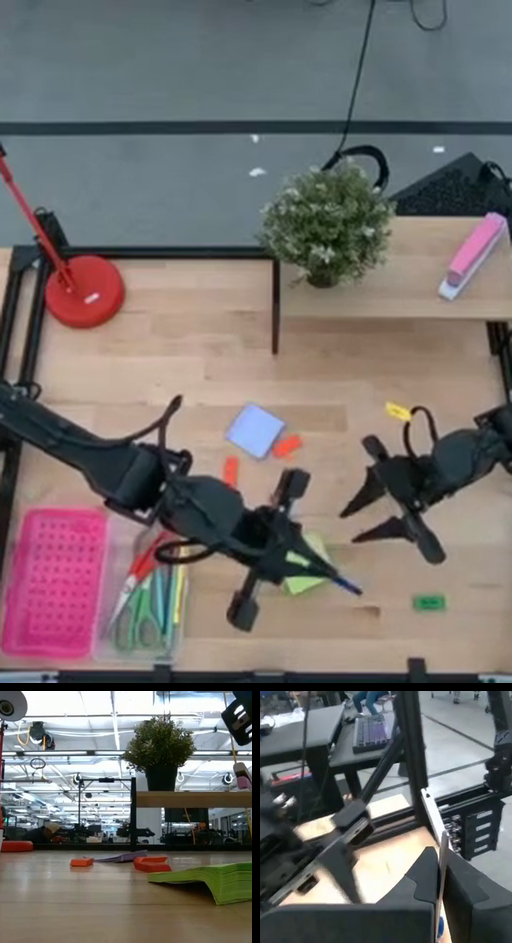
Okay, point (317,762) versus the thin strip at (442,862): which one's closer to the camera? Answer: the thin strip at (442,862)
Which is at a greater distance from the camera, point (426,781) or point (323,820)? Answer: point (323,820)
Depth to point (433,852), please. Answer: ~9.8 centimetres
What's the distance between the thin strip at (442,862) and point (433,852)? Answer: ~1.3 centimetres
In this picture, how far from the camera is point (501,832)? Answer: ~169.3 centimetres
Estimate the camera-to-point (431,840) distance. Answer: ~51.8 centimetres
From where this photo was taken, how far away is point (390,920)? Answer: ~3.6 centimetres
